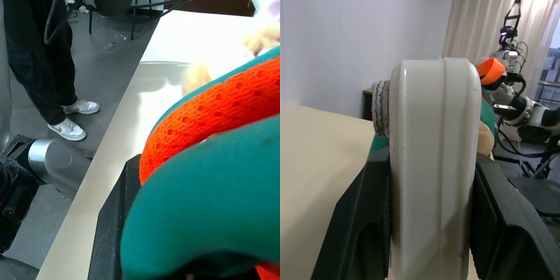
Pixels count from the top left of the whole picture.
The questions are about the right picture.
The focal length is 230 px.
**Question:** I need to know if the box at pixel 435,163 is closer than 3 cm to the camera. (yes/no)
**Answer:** No

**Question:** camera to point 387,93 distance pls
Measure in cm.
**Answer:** Approximately 7.5 cm

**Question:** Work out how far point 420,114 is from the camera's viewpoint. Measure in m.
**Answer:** Approximately 0.068 m

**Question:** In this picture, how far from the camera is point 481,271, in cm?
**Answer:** Approximately 6.5 cm

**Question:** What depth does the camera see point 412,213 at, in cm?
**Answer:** Approximately 7.0 cm

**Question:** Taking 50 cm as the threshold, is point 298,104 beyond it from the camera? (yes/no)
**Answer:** Yes

